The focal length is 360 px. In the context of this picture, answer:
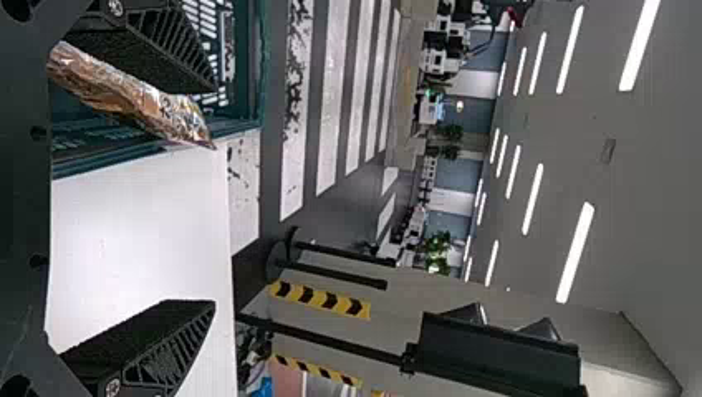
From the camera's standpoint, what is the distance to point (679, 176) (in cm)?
244.5

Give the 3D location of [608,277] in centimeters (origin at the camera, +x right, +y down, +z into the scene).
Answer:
(226.8, 70.9, 313.6)

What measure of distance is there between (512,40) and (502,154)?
4968mm

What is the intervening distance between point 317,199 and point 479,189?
12.306 m

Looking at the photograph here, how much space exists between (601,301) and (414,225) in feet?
27.725

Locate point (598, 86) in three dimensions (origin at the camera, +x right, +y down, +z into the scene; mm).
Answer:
(2873, -1281, 4131)

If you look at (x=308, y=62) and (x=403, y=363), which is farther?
(x=308, y=62)

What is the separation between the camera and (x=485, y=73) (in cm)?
1381.0

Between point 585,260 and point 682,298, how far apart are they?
1.481 metres

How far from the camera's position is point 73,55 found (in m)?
0.225

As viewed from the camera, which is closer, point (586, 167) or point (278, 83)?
point (278, 83)

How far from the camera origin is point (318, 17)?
278.8 cm

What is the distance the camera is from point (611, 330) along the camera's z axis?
8.483 feet

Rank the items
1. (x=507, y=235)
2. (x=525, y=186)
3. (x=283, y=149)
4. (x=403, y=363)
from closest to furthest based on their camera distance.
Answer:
(x=403, y=363) < (x=283, y=149) < (x=525, y=186) < (x=507, y=235)

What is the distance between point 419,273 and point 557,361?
5.374 ft

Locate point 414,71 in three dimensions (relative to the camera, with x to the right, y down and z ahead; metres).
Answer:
(1.328, -2.616, 7.490)

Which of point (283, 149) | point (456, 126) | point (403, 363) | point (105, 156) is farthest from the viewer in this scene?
point (456, 126)

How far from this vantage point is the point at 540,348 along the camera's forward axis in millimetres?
1647

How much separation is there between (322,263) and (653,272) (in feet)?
8.486

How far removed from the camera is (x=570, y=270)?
395.4 centimetres

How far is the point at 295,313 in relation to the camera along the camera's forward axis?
2802mm

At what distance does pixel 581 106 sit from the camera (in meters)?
4.583
